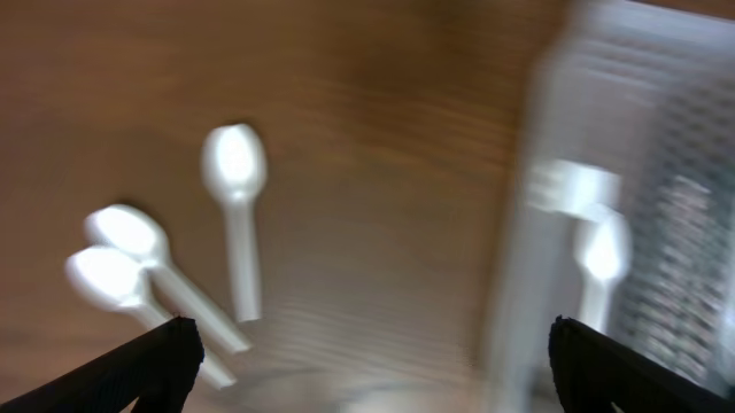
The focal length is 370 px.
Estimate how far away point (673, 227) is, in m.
0.33
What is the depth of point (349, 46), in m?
0.33
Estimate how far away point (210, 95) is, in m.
0.33
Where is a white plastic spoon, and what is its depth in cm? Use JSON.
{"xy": [603, 236], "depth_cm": 32.9}
